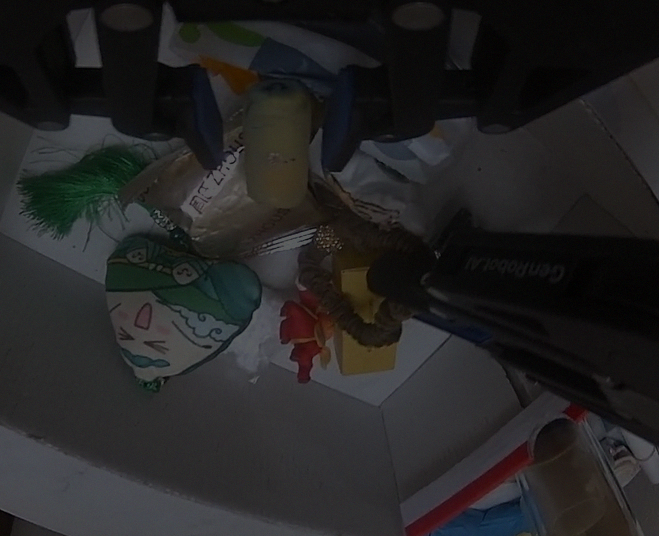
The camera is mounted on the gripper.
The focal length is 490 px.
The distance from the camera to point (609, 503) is 24.8 centimeters.
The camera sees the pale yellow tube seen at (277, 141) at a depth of 15.4 centimeters.
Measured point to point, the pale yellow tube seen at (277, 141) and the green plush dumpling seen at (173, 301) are 9.0 centimeters apart.
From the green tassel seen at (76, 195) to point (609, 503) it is 35.4 centimeters.
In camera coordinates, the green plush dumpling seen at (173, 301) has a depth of 20.5 centimeters.
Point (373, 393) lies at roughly 32.7 centimeters from the camera.
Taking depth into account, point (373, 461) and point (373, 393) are 5.1 centimeters apart.
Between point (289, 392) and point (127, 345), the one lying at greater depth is point (289, 392).
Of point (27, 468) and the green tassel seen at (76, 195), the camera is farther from point (27, 468).
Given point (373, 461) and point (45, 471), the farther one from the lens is point (45, 471).
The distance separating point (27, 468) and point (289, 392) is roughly 25.6 centimeters.
